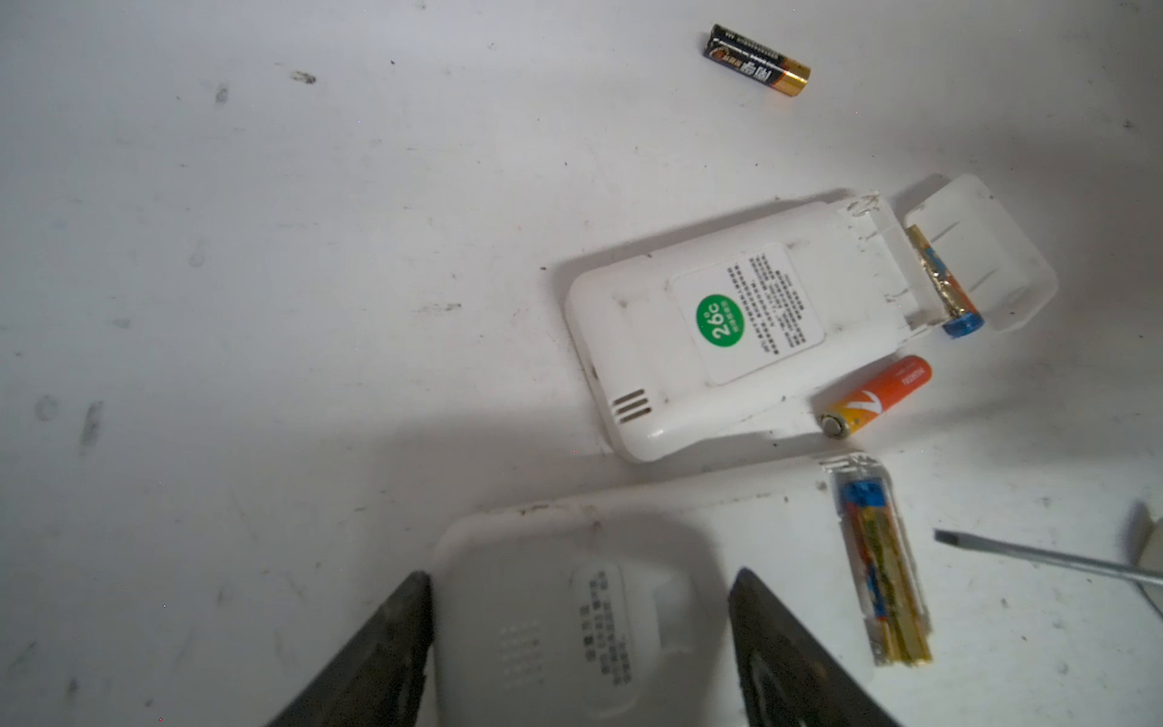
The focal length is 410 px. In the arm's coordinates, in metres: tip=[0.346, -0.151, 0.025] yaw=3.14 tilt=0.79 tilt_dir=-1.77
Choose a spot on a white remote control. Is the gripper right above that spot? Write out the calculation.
White remote control: at (629, 535)
Where the gripper would land: (574, 590)
Error right in the image ~ 0.015 m
Error up in the image ~ 0.011 m
Image right, in the arm's axes = (cos(yaw), sin(yaw)) = (cos(3.14), sin(3.14)) = (-1.000, 0.002)
Image up, in the arm's axes = (-sin(yaw), cos(yaw)) = (-0.002, -1.000)
Move = error right * image right + error up * image up = 0.015 * (-1.000, 0.002) + 0.011 * (-0.002, -1.000) = (-0.015, -0.011) m
Target = tip + move = (0.346, -0.151) + (-0.015, -0.011) = (0.331, -0.162) m
Length of the move = sqrt((-0.015)**2 + (-0.011)**2) = 0.019 m
Lined up (within 0.02 m)? 0.019 < 0.02, so yes
